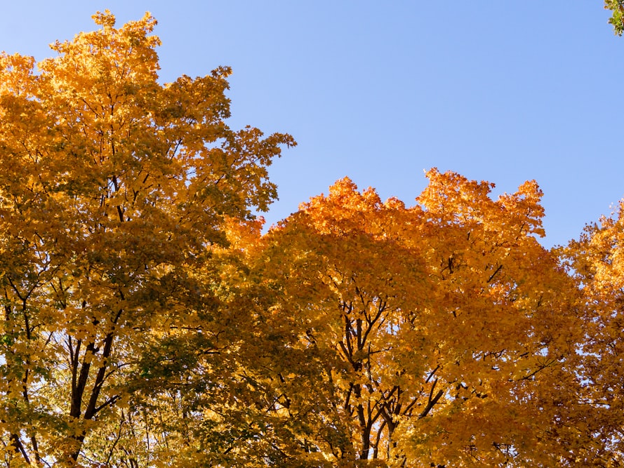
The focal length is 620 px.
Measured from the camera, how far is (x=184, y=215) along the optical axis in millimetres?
14530

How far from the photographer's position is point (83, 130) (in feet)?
49.8

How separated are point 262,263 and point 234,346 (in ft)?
11.2

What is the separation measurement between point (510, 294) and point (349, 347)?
6.31 m

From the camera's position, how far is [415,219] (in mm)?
21256

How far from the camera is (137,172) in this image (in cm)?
1449

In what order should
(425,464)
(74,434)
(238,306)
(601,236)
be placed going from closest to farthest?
(74,434) → (238,306) → (425,464) → (601,236)

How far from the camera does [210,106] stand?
1572 centimetres

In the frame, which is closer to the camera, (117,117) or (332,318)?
(117,117)

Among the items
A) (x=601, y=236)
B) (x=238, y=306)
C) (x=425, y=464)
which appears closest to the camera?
(x=238, y=306)

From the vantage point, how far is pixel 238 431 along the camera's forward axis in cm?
1344

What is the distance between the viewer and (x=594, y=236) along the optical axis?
24.9 metres

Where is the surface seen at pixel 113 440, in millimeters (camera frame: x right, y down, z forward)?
(-5528, 5764, 17322)

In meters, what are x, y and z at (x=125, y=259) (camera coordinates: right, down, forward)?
(-3.77, 0.53, 12.62)

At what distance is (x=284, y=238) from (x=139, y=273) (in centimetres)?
574

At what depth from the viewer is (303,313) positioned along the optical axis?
1714 cm

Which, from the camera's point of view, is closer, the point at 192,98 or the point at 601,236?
the point at 192,98

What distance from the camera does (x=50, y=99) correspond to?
14976mm

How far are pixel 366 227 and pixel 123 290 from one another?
32.8 ft

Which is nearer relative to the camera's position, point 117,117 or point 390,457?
point 117,117

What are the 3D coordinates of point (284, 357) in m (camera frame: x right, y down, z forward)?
(-0.63, 2.86, 14.36)

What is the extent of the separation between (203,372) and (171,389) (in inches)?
37.6

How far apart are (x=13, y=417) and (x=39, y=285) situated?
2957mm
